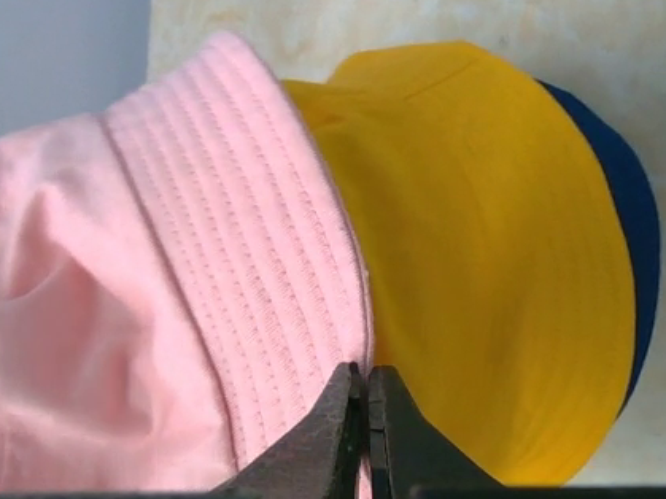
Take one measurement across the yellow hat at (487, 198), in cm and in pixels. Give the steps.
Real size ≈ 18.2 cm
Edges: (435, 43), (580, 469)
Size in pixels = sqrt((580 - 435)^2 + (469 - 43)^2) = 450 px
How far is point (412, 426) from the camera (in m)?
0.10
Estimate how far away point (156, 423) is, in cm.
18.1
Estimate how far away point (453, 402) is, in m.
0.19
